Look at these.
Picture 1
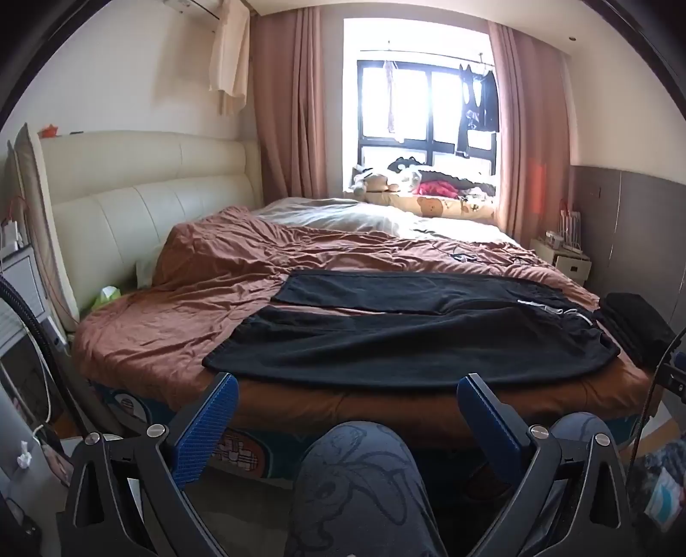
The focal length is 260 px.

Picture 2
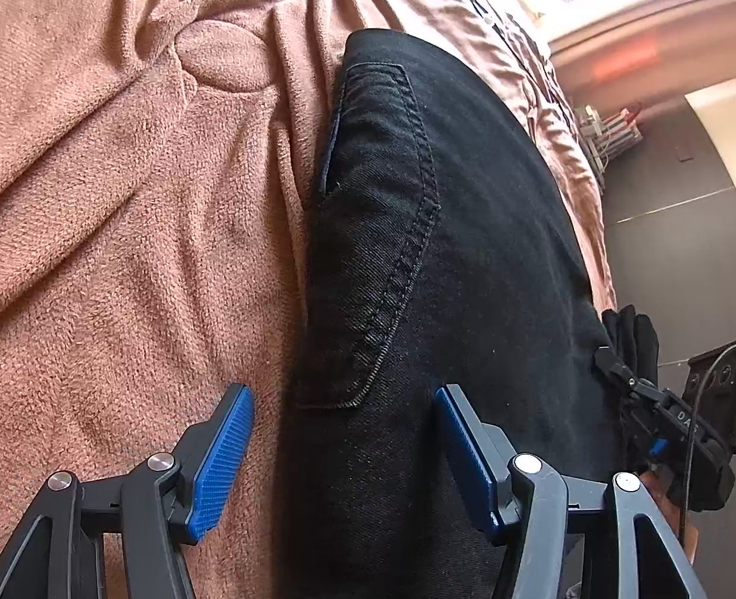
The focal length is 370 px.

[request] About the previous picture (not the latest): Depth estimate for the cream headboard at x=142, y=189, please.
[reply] 76.0 centimeters.
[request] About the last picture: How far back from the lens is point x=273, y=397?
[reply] 12.2 centimeters.
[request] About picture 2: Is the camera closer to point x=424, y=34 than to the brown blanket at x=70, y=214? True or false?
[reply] False.
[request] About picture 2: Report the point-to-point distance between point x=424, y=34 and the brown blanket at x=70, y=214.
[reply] 38.2 centimeters.
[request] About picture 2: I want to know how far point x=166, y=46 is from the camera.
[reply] 11.3 centimeters.
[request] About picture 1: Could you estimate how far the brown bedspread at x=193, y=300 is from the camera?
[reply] 67.3 centimeters.
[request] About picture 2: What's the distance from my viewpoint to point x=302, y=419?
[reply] 9.7 centimeters.
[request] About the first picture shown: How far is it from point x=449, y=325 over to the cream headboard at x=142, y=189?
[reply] 116.8 centimeters.
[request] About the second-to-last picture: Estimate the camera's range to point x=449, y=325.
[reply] 49.7 centimeters.
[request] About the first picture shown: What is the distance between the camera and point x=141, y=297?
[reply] 66.7 centimeters.
